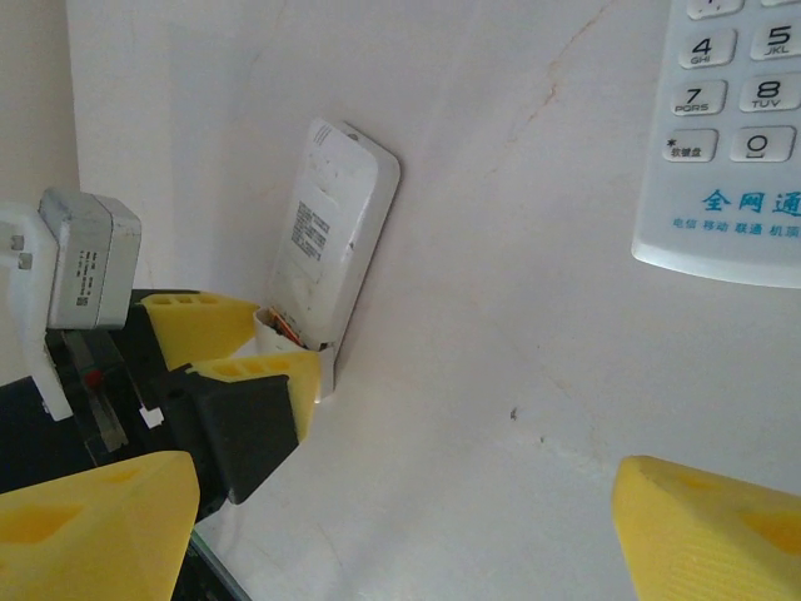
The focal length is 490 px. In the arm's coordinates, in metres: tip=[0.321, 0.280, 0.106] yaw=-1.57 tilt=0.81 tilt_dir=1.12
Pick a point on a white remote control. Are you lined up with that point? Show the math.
White remote control: pixel (719, 215)
Where the gripper would land if lowered straight down: (597, 375)
Gap right in the image ~ 0.035 m
Gap up in the image ~ 0.050 m
Image right, in the arm's axes = (cos(yaw), sin(yaw)) = (cos(-1.57), sin(-1.57)) = (0.001, -1.000)
Image up, in the arm's axes = (-sin(yaw), cos(yaw)) = (1.000, 0.001)
Move = gap right * image right + gap up * image up = 0.035 * (0.001, -1.000) + 0.050 * (1.000, 0.001) = (0.050, -0.035) m
Goal = tip + move = (0.321, 0.280) + (0.050, -0.035) = (0.371, 0.245) m
Distance to move = sqrt(0.050**2 + (-0.035)**2) = 0.061 m
Lined up (within 0.02 m)? 0.061 >= 0.02, so no
